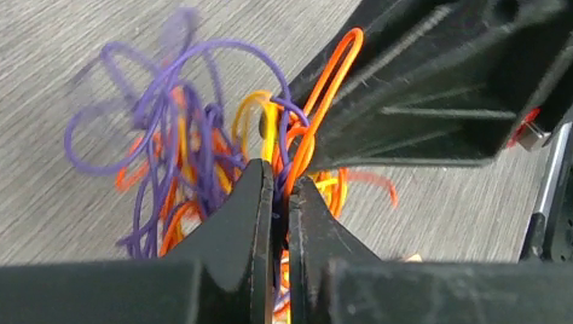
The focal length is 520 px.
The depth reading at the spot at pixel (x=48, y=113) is 10 in.
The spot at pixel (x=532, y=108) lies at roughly 7 in from the camera.
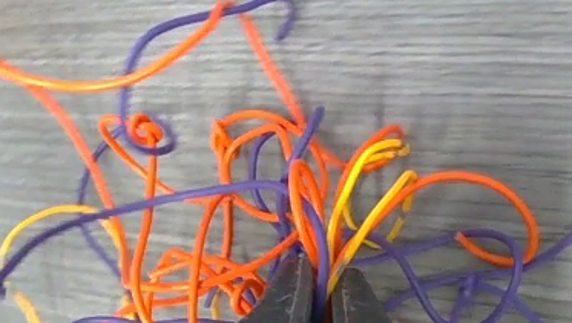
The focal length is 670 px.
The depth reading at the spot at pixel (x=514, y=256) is 6 in.
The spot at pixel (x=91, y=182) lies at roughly 8 in from the camera.
